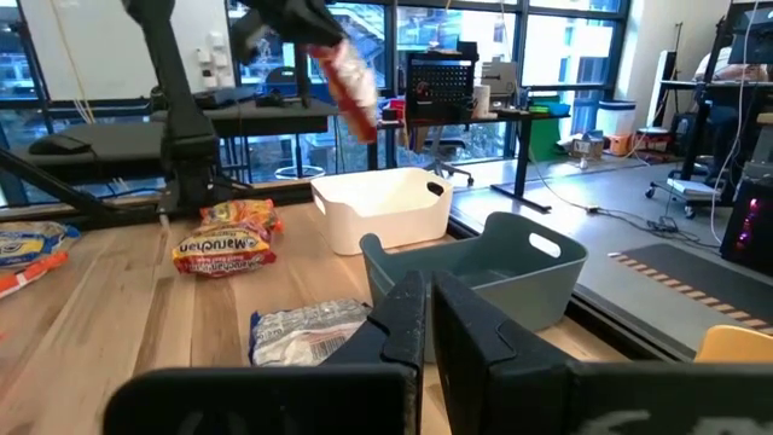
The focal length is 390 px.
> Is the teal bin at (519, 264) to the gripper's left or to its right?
right
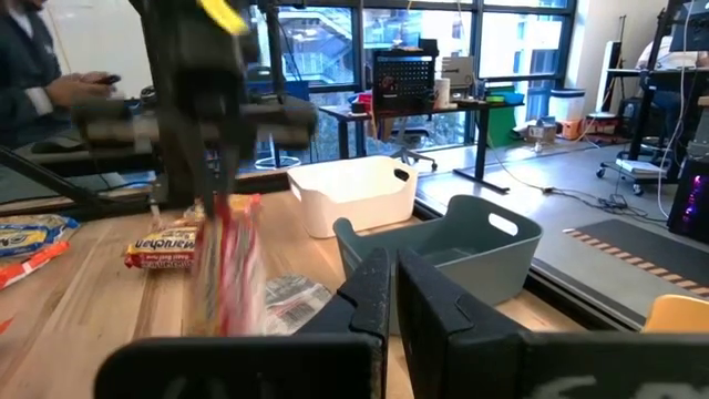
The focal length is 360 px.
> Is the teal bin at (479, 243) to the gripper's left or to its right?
right
